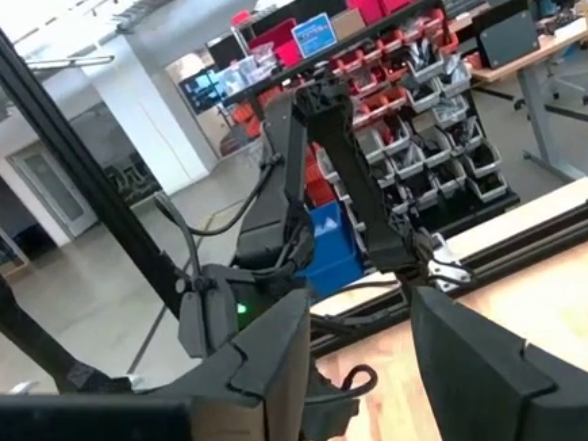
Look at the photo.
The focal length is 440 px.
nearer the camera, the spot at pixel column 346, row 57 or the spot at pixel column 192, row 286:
spot at pixel column 192, row 286
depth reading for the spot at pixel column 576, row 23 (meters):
2.05
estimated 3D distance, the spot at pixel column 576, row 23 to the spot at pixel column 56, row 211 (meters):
5.65
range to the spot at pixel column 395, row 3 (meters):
2.09
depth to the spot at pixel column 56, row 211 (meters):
5.57
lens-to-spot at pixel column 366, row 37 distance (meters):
2.13
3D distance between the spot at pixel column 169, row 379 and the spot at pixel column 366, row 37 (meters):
2.21
